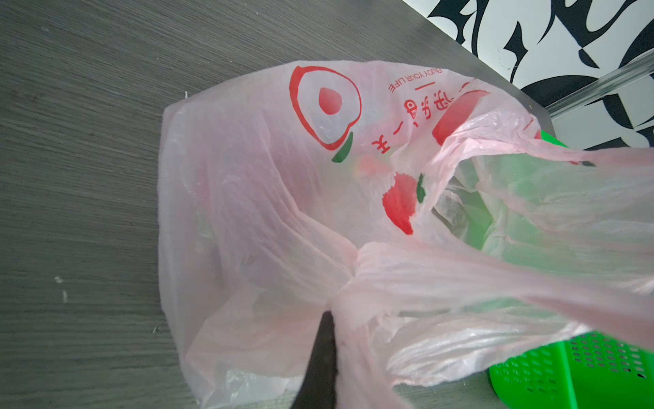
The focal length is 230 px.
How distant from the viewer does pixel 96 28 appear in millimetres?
197

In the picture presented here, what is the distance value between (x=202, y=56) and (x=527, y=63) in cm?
81.6

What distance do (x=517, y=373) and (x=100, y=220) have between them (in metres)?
0.420

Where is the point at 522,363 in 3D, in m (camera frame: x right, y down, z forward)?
(0.208, 0.171, 0.251)

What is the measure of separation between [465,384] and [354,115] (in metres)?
0.320

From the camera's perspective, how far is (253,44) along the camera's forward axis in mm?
268

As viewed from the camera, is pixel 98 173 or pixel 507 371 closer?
pixel 98 173

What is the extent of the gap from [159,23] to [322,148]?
0.213 metres

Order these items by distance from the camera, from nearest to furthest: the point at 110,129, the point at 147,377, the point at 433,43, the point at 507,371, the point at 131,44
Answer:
1. the point at 147,377
2. the point at 110,129
3. the point at 131,44
4. the point at 507,371
5. the point at 433,43

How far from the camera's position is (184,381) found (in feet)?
0.533

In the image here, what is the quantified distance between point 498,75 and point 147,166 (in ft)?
2.580

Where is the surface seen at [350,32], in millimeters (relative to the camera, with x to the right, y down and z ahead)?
(28, -241, 359)

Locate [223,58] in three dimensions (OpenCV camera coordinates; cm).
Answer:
(-11.8, -14.0, 24.6)

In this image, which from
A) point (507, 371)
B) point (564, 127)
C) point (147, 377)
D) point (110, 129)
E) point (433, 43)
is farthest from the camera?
point (564, 127)

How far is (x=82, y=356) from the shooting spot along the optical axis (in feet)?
0.475

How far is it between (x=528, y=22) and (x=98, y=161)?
2.728ft

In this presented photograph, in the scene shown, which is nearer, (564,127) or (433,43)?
(433,43)

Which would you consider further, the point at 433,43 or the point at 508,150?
the point at 433,43

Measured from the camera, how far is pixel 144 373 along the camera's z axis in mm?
155

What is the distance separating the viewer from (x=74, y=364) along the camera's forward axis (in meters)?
0.142

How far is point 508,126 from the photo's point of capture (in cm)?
15.6

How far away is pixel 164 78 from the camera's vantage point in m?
0.212

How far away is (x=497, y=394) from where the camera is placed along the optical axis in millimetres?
283
